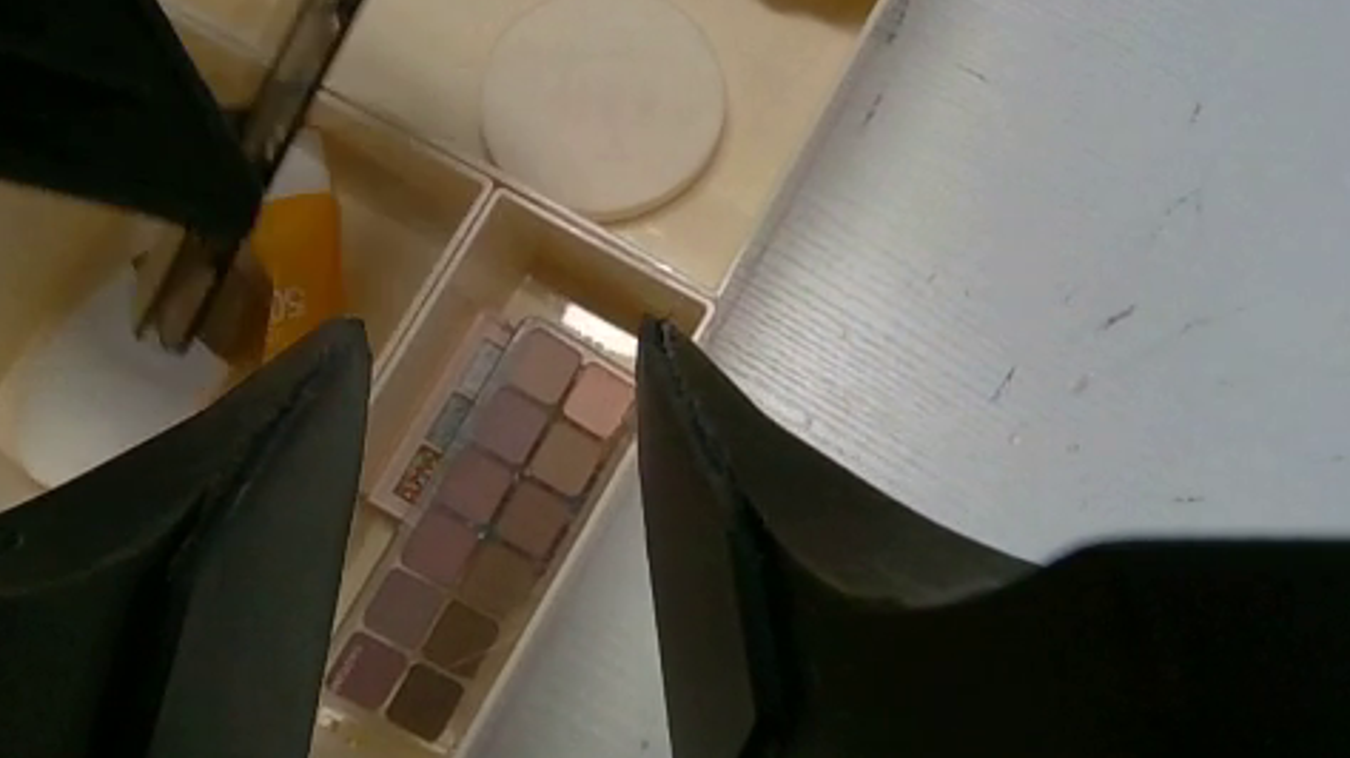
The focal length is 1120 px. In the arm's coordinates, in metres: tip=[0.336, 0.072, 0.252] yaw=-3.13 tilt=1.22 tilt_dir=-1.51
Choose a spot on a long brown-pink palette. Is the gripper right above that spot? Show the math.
Long brown-pink palette: pixel (519, 445)
Spot straight below the gripper: (600, 481)
Error right in the picture ≈ -0.027 m
Error up in the picture ≈ 0.014 m
Picture right, in the arm's axes = (cos(yaw), sin(yaw)) = (cos(-3.13), sin(-3.13)) = (-1.000, -0.012)
Picture up, in the arm's axes = (-sin(yaw), cos(yaw)) = (0.012, -1.000)
Move = error right * picture right + error up * picture up = -0.027 * (-1.000, -0.012) + 0.014 * (0.012, -1.000) = (0.027, -0.014) m
New position = tip + move = (0.336, 0.072) + (0.027, -0.014) = (0.363, 0.058) m
Length of the move = sqrt(0.027^2 + (-0.014)^2) = 0.030 m
Lined up (within 0.02 m)? 0.030 >= 0.02, so no
